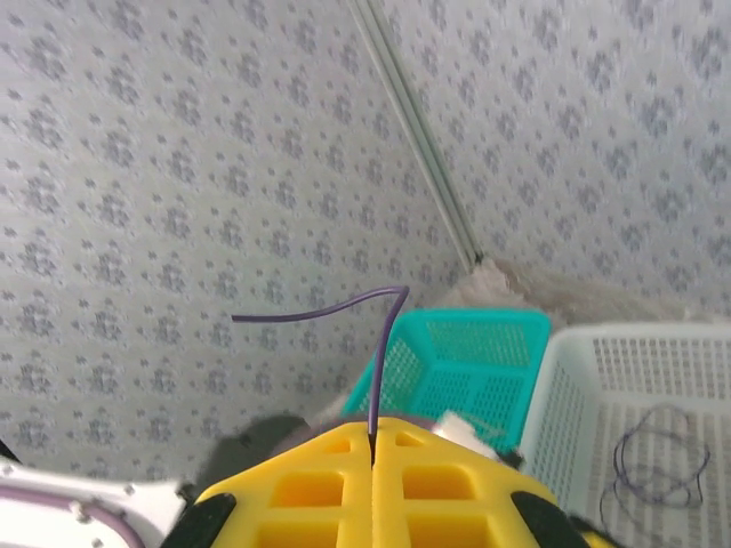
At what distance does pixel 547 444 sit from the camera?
507mm

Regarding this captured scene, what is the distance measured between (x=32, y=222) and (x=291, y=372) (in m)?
0.478

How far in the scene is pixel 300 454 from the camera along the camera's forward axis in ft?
0.250

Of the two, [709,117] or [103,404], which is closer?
[709,117]

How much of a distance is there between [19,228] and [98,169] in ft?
0.412

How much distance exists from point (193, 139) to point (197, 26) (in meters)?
0.161

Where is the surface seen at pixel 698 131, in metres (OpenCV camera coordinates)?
(0.380, -0.164, 0.507)

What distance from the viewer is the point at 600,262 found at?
0.754m

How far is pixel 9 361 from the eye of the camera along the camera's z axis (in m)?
0.609

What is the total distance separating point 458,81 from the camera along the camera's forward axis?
2.413ft

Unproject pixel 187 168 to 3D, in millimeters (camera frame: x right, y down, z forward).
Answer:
(-274, -163, 680)

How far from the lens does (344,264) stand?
86.4cm

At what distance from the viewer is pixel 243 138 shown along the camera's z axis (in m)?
0.715

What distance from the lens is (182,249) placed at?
0.699 meters

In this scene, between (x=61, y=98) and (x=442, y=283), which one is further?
(x=442, y=283)

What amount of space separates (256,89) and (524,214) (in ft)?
1.692

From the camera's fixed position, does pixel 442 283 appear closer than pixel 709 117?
No

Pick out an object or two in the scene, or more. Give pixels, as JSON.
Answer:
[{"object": "purple cable", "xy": [379, 355]}]
